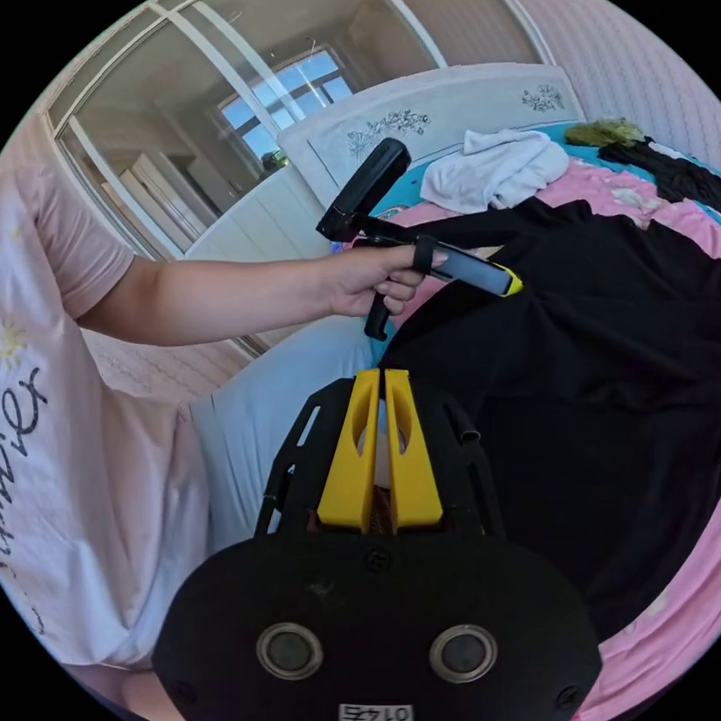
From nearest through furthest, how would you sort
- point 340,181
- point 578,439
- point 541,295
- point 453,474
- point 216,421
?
1. point 453,474
2. point 578,439
3. point 541,295
4. point 216,421
5. point 340,181

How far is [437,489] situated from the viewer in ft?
0.200

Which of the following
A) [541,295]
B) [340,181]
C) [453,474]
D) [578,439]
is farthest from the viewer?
[340,181]

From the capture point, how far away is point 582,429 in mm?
137

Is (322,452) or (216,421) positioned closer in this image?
(322,452)

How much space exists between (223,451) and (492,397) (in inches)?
12.05

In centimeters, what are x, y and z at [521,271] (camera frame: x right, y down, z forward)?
(20.2, -11.5, 25.2)

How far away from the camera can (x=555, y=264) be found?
0.749 ft

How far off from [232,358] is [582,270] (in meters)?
1.646

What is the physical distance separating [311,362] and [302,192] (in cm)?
108.4

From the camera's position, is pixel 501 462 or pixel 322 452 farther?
pixel 501 462

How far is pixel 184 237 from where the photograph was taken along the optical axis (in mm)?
1674

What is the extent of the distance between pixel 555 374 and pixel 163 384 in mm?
1298

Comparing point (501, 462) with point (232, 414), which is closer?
point (501, 462)

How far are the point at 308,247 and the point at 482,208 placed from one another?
3.373ft

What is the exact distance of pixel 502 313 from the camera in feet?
0.750

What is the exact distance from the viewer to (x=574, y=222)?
0.822 feet

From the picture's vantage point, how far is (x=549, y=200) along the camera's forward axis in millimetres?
341

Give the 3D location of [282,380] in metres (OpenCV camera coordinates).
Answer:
(-0.111, 0.028, 0.335)

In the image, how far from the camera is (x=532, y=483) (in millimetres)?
143

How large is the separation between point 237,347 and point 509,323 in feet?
5.355

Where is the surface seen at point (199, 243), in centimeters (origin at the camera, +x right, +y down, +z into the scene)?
(-88.2, -63.5, 106.8)

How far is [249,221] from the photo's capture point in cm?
107.3
